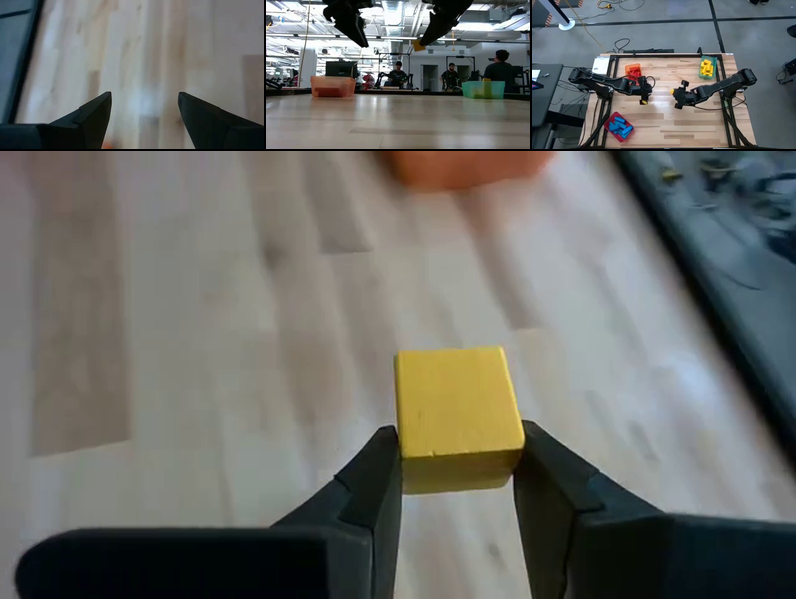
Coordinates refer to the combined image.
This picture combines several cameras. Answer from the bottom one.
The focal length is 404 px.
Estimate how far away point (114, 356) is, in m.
0.235
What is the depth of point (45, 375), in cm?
22.1
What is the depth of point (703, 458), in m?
0.330
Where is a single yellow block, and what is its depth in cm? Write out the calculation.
Location: (456, 404)
Opposite edges: (456, 349), (463, 490)
Span in the image = sqrt((463 - 456)^2 + (490 - 349)^2) = 141 px
True span: about 3.7 cm
Distance from the camera = focal length * true span / span in the image = 404 * 3.7 / 141 = 10.6 cm
